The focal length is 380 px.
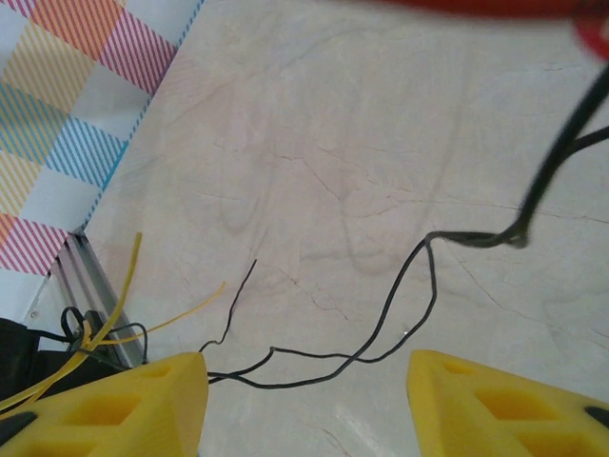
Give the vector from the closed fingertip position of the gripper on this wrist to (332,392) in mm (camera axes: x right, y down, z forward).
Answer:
(18, 62, 130)

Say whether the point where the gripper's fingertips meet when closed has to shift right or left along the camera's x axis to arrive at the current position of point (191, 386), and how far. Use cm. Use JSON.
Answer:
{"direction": "left", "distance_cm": 2.6}

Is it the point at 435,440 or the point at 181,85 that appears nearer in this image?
the point at 435,440

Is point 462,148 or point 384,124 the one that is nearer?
point 462,148

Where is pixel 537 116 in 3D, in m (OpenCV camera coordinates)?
(0.126, -0.060, 0.196)

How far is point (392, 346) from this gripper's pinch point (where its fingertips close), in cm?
13.0

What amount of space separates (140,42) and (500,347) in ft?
2.05

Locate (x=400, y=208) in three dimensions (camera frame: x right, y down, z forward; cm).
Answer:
(6.2, -1.4, 23.3)

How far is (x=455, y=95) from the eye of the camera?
9.13 inches

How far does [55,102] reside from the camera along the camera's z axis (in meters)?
0.53

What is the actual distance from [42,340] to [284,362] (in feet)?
0.86

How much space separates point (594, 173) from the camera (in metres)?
0.17

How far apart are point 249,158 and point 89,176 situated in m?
0.38

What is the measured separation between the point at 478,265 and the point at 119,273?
0.41 metres

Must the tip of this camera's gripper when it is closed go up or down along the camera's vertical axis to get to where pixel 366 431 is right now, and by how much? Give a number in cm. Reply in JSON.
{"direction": "down", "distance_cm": 7.5}

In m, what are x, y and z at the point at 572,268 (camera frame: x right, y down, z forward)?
(0.123, 0.018, 0.167)

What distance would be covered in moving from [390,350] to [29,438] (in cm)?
18.1

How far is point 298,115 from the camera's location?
0.33 m

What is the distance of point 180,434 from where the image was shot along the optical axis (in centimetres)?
7.6

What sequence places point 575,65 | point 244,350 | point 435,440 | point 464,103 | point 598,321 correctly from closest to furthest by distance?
point 435,440 → point 598,321 → point 575,65 → point 464,103 → point 244,350

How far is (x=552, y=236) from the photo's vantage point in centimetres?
17.6

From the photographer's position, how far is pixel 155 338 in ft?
1.18

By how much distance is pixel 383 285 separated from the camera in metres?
0.22

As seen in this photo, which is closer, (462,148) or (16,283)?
(462,148)

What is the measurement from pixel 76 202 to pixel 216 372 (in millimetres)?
456

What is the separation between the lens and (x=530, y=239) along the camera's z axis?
181mm

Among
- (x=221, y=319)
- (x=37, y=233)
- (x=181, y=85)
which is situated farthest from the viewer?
(x=37, y=233)
